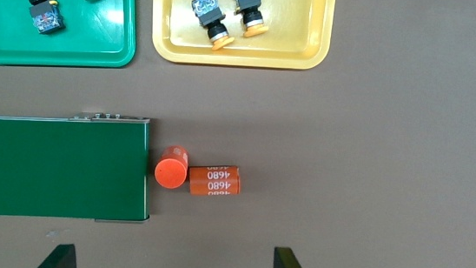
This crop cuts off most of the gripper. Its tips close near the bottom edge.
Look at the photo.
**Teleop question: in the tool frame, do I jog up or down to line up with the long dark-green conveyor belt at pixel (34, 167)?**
down

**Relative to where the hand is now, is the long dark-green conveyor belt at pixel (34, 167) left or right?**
left

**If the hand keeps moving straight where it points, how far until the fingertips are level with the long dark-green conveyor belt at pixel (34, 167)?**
33.0cm

